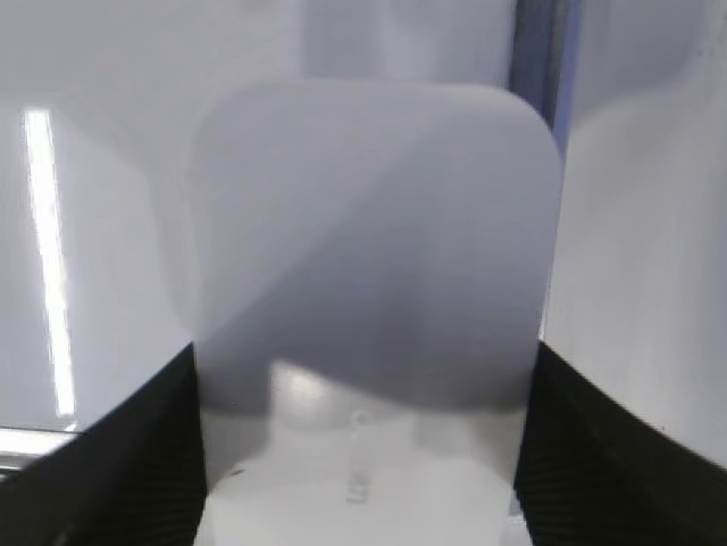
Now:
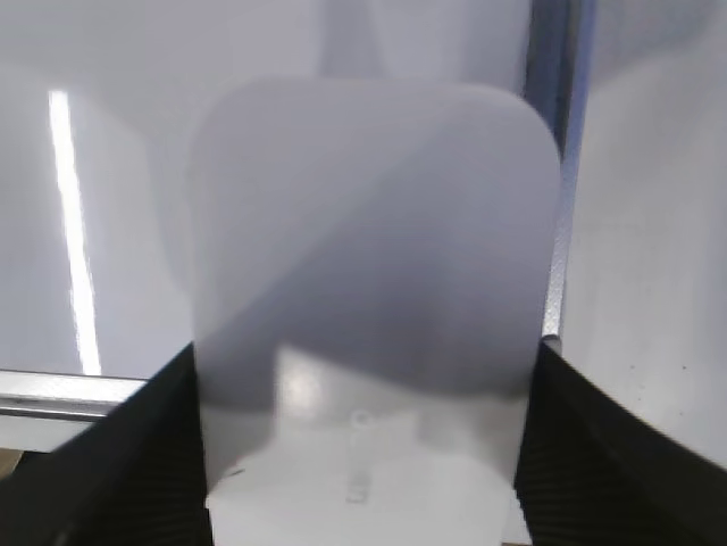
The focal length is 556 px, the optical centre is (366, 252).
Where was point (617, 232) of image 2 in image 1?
[596, 289]
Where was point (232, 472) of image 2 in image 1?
moved
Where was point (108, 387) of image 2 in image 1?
hidden
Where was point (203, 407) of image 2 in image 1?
on the gripper
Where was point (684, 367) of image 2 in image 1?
[663, 425]
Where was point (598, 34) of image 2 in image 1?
[575, 94]
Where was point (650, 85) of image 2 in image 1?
[627, 145]
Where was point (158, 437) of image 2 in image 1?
on the gripper
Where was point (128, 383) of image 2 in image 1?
hidden
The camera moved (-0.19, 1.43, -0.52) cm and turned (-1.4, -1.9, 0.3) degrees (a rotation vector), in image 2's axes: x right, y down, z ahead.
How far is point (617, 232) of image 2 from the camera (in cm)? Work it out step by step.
Match in image 1: (596, 289)
Lens distortion: small
Without the rotation = (596, 289) rotated by (1.4, 1.9, -0.3) degrees = (618, 275)
Parallax in y = 275 − 232 = 43 px
Pixels from centre = 275 − 252 = 23 px
Depth = (focal length × move down − pixels from centre × move ahead) ÷ parallax = (556 × 1.43 − 23 × (-0.52)) ÷ 43 = (795.08 − (-11.96)) ÷ 43 = 807.04 ÷ 43 = 18.8 cm
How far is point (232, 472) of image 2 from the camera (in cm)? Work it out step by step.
Match in image 1: it moved, so can't triangulate
Depth by eye ≈ 10.6 cm
